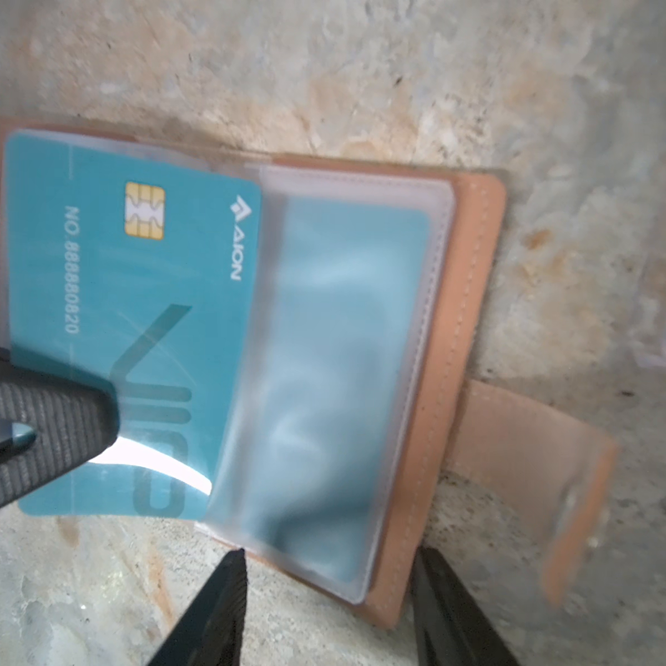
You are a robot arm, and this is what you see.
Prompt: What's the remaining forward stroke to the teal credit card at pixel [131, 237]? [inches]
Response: 1.1

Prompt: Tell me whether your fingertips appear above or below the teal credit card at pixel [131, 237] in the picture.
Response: below

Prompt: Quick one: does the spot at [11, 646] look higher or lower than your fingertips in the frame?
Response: lower

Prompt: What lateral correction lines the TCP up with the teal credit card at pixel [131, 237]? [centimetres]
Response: left 4.9

